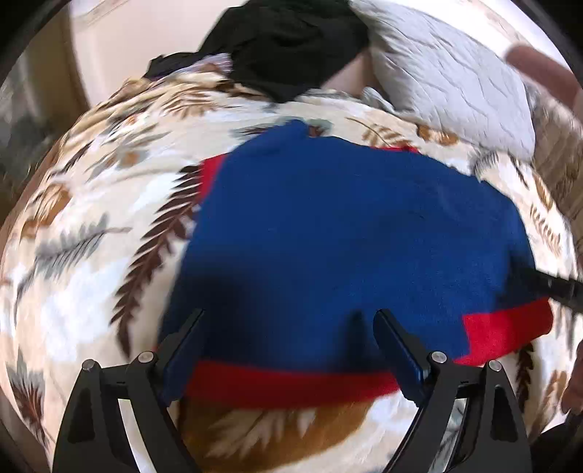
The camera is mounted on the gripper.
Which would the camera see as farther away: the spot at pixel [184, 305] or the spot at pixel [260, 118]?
spot at pixel [260, 118]
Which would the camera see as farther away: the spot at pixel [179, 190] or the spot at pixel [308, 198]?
spot at pixel [179, 190]
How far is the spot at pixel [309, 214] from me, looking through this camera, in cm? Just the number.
16.1
